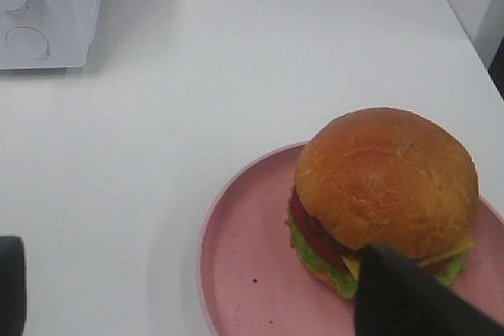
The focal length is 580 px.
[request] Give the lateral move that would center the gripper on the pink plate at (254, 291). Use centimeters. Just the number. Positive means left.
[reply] -4.2
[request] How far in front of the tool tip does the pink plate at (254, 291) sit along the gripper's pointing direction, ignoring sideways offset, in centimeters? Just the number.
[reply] 21.1
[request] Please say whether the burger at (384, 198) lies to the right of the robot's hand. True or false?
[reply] true
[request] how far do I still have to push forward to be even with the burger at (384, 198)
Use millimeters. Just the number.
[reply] 186
